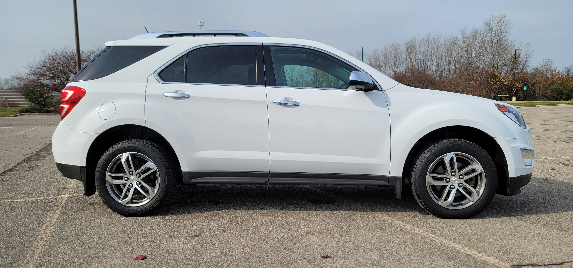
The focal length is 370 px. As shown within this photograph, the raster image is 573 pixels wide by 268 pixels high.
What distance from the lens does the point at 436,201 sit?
3754 millimetres

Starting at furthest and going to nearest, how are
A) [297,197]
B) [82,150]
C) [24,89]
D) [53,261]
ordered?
[24,89], [297,197], [82,150], [53,261]

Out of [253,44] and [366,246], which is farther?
[253,44]

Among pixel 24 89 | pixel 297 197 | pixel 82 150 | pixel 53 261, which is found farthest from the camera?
pixel 24 89

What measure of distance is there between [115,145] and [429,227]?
325 cm

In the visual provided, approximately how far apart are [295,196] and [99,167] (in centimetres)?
232

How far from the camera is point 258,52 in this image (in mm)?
3953

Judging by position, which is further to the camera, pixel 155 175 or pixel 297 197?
pixel 297 197

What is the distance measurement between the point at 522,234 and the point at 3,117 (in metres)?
28.4

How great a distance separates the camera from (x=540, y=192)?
490 cm

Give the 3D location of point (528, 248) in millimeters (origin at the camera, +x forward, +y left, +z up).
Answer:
(2994, -1962, -931)

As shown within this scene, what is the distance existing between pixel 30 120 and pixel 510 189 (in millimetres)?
23952

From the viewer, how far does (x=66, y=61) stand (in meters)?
32.9

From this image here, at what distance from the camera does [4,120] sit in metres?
20.8

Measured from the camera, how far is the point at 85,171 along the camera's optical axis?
381 cm

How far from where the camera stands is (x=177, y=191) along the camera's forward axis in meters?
5.04

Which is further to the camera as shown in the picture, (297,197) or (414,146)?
(297,197)

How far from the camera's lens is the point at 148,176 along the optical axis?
3920 millimetres

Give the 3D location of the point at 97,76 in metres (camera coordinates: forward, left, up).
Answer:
(3.84, 1.97, 0.59)

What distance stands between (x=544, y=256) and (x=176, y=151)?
334 centimetres

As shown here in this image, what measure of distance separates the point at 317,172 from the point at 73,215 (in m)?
2.62

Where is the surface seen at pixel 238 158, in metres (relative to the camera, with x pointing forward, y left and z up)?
(3.77, 0.49, -0.25)

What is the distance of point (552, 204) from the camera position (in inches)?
170
